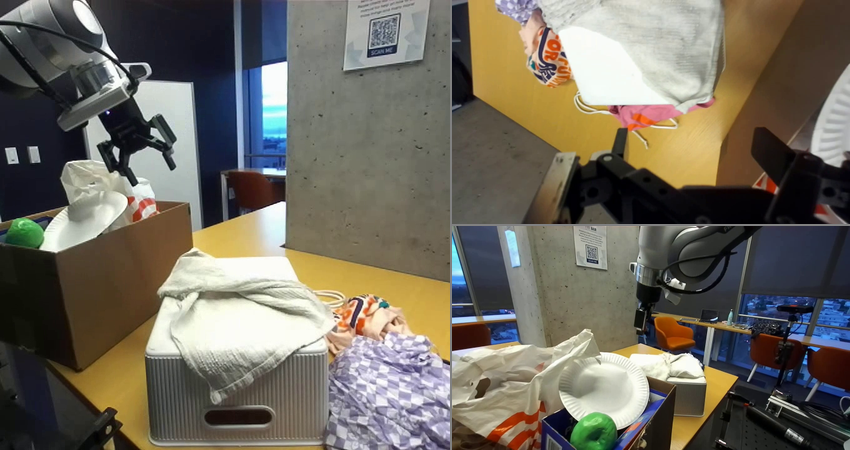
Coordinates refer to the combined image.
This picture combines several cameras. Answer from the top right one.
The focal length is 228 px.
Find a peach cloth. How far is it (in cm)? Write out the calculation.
Pixel: (551, 57)
Edges: (529, 18), (555, 86)
Apparent size = sqrt((555 - 529)^2 + (86 - 18)^2) = 73 px
Physical size ≈ 18.0 cm
Depth = focal length * physical size / apparent size = 228 * 18.0 / 73 = 56.2 cm
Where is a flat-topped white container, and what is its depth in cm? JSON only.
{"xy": [601, 68], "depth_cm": 41.8}
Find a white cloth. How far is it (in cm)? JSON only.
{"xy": [676, 46], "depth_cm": 33.5}
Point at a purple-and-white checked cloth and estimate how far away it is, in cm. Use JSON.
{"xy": [517, 9], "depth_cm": 52.2}
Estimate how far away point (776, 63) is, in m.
0.40
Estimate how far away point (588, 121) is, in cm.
73.9
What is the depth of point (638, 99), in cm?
42.8
